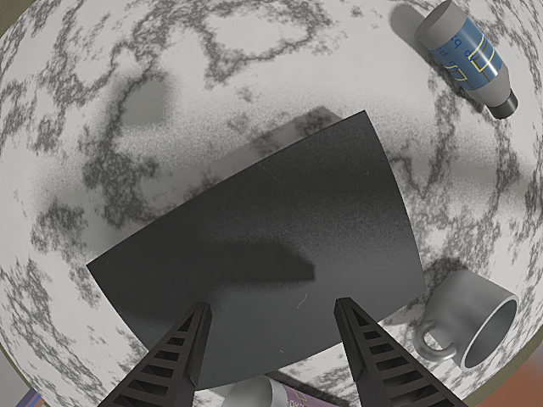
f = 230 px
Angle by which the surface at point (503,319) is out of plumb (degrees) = 0
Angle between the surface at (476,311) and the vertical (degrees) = 1
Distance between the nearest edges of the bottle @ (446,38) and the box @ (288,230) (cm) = 9
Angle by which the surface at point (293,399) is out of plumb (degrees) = 2
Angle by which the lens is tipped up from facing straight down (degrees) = 9
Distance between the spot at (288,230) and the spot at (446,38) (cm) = 16
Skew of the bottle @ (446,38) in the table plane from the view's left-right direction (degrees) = 35
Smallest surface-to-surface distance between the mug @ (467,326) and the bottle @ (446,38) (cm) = 13
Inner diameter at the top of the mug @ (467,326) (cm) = 7
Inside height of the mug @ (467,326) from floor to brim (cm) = 6
